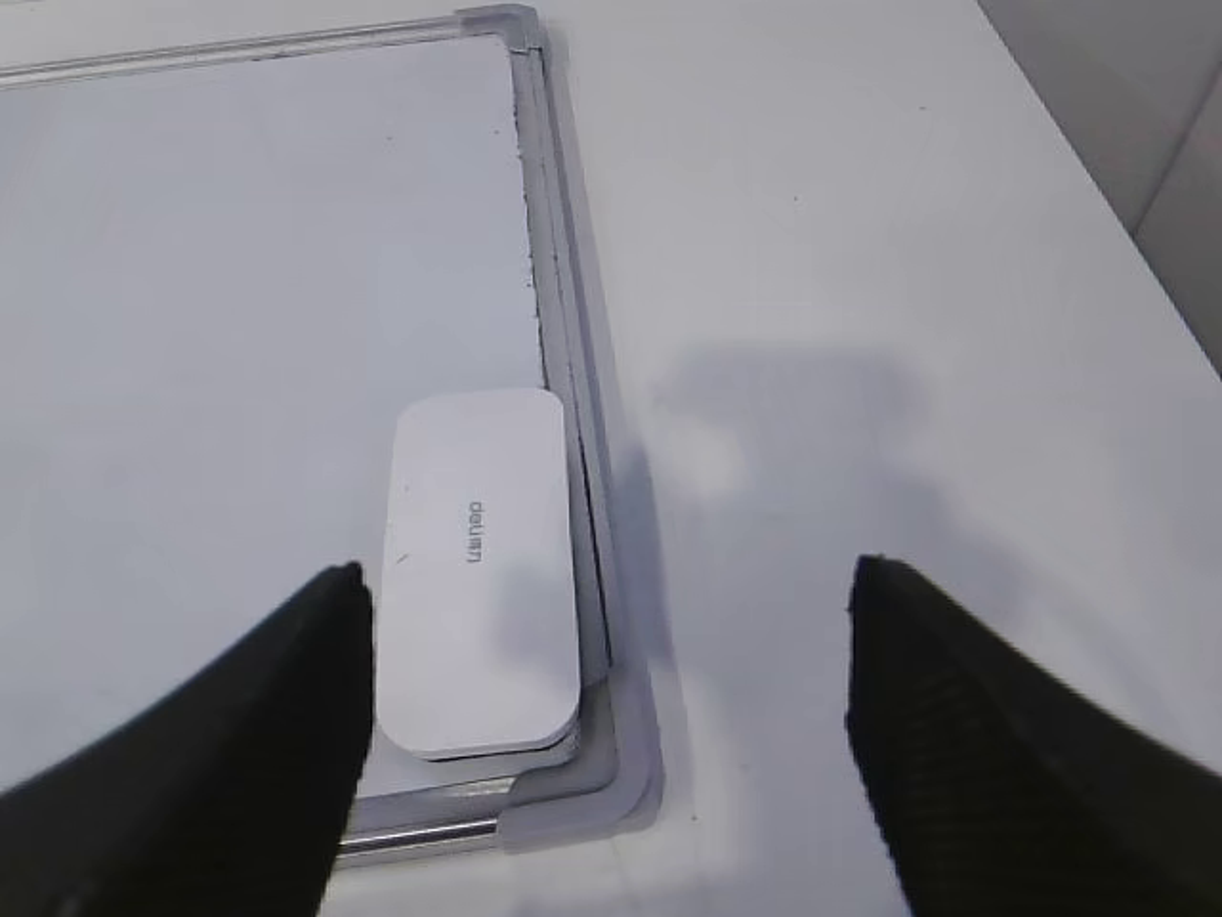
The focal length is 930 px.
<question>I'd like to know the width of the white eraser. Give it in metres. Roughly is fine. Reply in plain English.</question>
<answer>I'd say 0.06 m.</answer>
